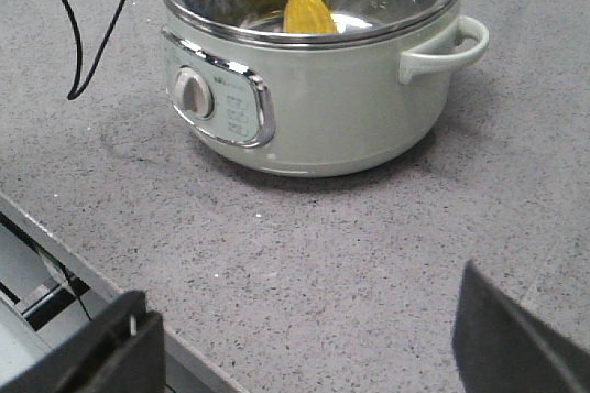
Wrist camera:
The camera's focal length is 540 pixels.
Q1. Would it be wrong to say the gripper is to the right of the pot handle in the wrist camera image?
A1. yes

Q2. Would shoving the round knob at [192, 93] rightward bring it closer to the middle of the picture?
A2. yes

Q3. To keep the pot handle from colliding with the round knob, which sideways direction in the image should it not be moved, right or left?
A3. left

